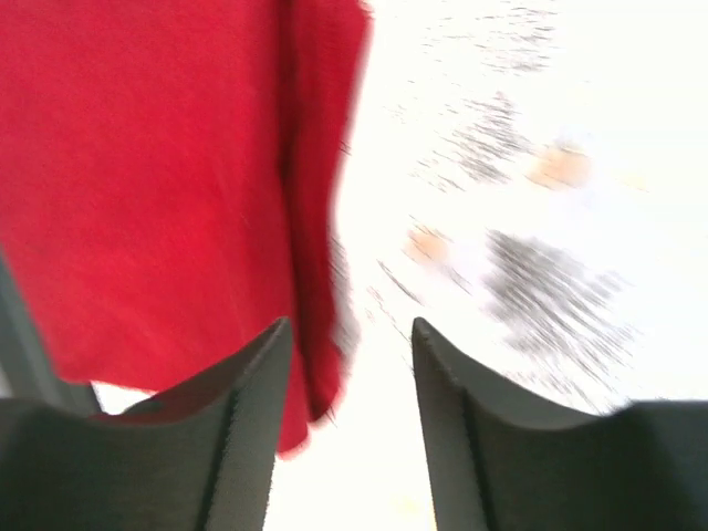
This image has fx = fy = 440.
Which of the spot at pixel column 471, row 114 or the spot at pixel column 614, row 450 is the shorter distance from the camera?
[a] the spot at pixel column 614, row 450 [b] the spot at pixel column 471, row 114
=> [a]
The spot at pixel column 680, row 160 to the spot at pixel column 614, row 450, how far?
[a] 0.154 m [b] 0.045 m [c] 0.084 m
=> [a]
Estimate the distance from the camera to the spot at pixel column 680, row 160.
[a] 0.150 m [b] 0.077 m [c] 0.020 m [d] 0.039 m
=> [a]
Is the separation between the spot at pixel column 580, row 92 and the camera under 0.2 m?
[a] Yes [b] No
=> [a]
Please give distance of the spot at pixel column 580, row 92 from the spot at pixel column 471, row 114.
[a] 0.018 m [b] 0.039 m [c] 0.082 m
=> [b]
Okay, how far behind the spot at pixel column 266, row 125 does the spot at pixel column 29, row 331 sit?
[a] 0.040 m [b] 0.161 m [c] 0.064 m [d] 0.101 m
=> [b]
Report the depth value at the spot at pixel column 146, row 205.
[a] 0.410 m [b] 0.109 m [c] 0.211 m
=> [c]
